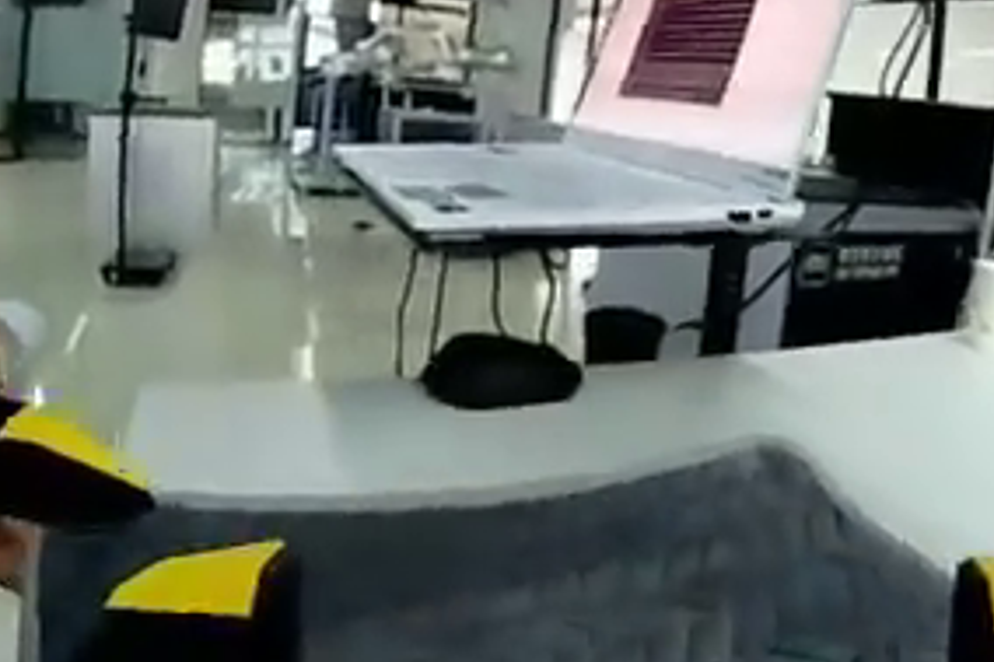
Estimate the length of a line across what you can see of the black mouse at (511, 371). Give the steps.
True span ≈ 9.7 cm
Opposite edges: (425, 371), (579, 371)
Apparent span = 579 - 425 = 154 px
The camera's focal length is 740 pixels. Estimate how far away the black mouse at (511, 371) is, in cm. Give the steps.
Depth = focal length × true span / apparent span = 740 × 9.7 / 154 = 46.6 cm
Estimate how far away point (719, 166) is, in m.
0.535
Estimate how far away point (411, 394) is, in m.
0.431
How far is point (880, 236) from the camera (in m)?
2.305
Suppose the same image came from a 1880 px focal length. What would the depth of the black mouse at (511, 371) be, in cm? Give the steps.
Depth = focal length × true span / apparent span = 1880 × 9.7 / 154 = 118.4 cm
